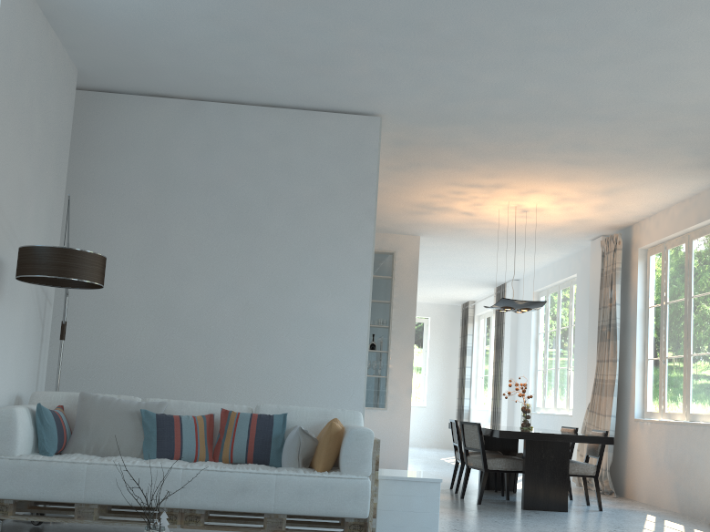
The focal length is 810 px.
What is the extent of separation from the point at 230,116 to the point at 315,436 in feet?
9.31

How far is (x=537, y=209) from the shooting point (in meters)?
9.35

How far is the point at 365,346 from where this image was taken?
20.7 feet

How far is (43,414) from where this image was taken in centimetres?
459

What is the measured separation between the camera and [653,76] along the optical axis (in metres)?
5.62

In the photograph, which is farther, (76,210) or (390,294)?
(390,294)

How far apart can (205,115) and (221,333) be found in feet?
5.74

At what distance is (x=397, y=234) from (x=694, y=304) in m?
4.10

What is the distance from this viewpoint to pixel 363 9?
16.1 ft

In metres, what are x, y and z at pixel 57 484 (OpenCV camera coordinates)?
(-1.62, 1.19, 4.31)

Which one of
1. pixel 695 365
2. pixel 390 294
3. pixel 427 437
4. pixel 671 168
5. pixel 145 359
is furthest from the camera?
pixel 427 437

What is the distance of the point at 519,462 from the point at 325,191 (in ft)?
11.2

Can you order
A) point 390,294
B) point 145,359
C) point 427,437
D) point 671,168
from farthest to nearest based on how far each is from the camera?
point 427,437
point 390,294
point 671,168
point 145,359

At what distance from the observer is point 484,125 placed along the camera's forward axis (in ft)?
22.1

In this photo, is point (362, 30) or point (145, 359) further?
point (145, 359)

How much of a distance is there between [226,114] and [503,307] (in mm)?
3985

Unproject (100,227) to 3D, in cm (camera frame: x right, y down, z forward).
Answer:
(-197, -30, 625)

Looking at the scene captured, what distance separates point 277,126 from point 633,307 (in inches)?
206

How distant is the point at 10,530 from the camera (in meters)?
4.78

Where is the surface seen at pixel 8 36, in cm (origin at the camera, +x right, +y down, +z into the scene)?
(-196, -129, 460)

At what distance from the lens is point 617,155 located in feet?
23.9

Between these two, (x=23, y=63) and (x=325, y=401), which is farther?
(x=325, y=401)

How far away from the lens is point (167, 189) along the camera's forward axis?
6.35 meters
